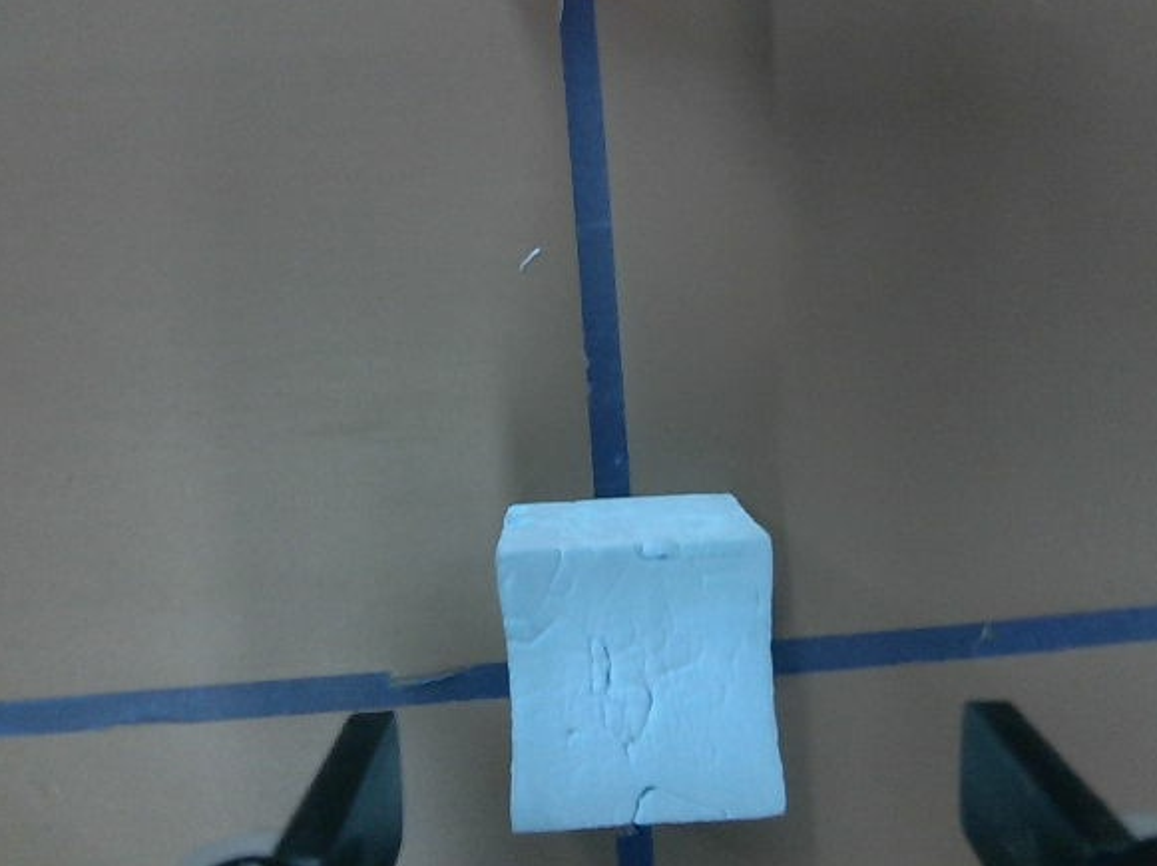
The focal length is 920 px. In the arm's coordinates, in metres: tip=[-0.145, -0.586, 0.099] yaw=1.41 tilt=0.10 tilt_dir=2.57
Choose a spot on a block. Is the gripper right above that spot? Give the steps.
Block: at (634, 600)
Going straight down, the gripper lands at: (657, 666)
Offset right in the image ≈ -0.004 m
Offset up in the image ≈ 0.013 m
Image right, in the arm's axes = (cos(yaw), sin(yaw)) = (cos(1.41), sin(1.41)) = (0.160, 0.987)
Image up, in the arm's axes = (-sin(yaw), cos(yaw)) = (-0.987, 0.160)
Move = offset right × image right + offset up × image up = -0.004 × (0.160, 0.987) + 0.013 × (-0.987, 0.160) = (-0.013, -0.002) m
Target = tip + move = (-0.145, -0.586) + (-0.013, -0.002) = (-0.158, -0.588) m
Distance to move = √((-0.013)² + (-0.002)²) = 0.013 m
Lined up (within 0.02 m)? 0.013 < 0.02, so yes
